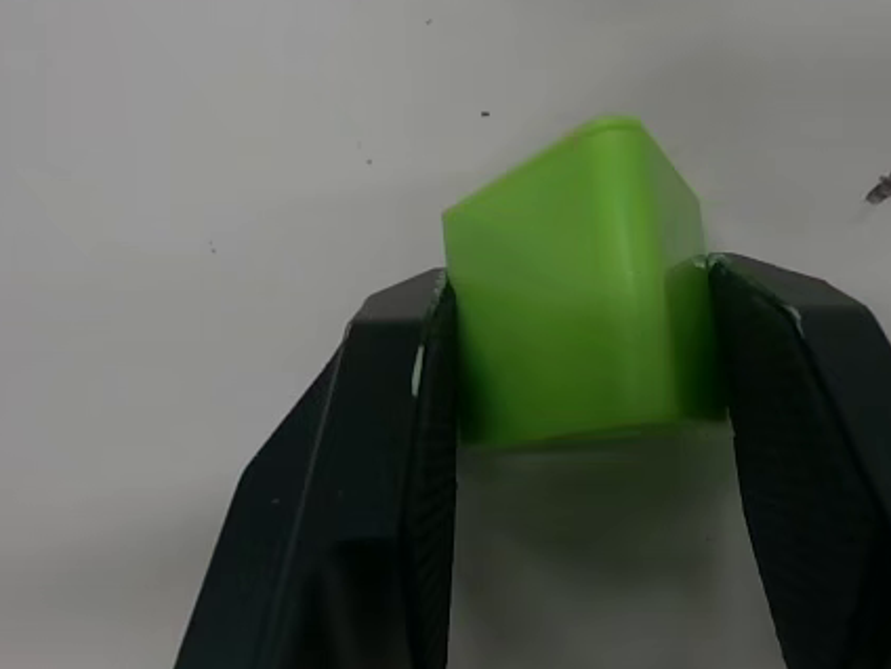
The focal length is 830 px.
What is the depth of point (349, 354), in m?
0.073
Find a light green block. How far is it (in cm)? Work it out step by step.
Position in the image: (574, 293)
Edge pixels: (563, 140), (595, 437)
Size in the image = sqrt((595 - 563)^2 + (437 - 140)^2) = 299 px
True size: about 3.0 cm
Depth = focal length * true size / size in the image = 830 * 3.0 / 299 = 8.3 cm
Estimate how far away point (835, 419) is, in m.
0.063
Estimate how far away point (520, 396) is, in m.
0.082
